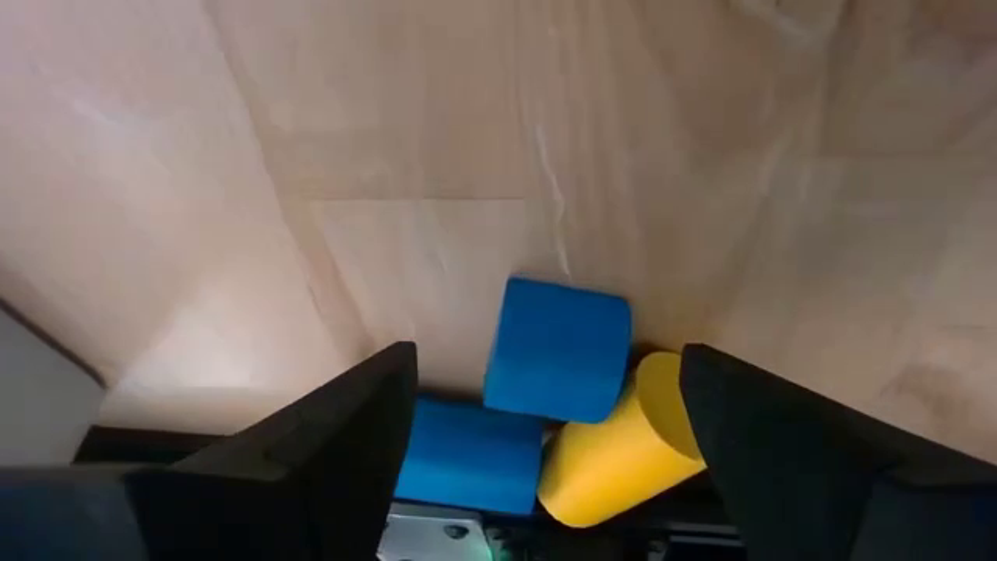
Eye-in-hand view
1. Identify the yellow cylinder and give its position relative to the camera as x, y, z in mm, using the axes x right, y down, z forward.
(30, 44, 128)
